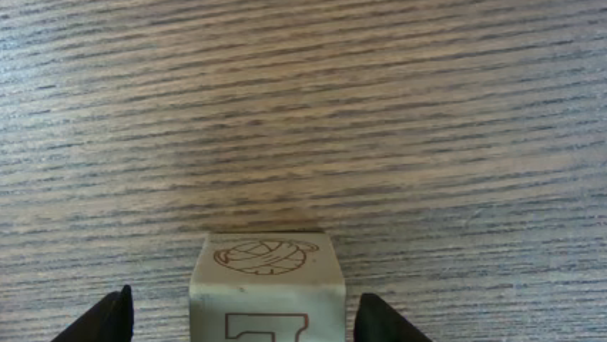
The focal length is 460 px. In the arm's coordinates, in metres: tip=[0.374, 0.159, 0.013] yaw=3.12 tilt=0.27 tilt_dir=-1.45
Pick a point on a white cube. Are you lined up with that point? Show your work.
White cube: pixel (268, 287)
Going straight down, the gripper lands at: (242, 315)
Gap right in the picture ≈ 0.005 m
Gap up in the picture ≈ 0.009 m
Picture right, in the arm's axes = (cos(yaw), sin(yaw)) = (cos(3.12), sin(3.12)) = (-1.000, 0.022)
Picture up, in the arm's axes = (-sin(yaw), cos(yaw)) = (-0.022, -1.000)
Move = gap right × picture right + gap up × picture up = 0.005 × (-1.000, 0.022) + 0.009 × (-0.022, -1.000) = (-0.005, -0.009) m
Goal = tip + move = (0.374, 0.159) + (-0.005, -0.009) = (0.369, 0.150) m
Distance to move = √((-0.005)² + (-0.009)²) = 0.010 m
Lined up (within 0.02 m)? 0.010 < 0.02, so yes
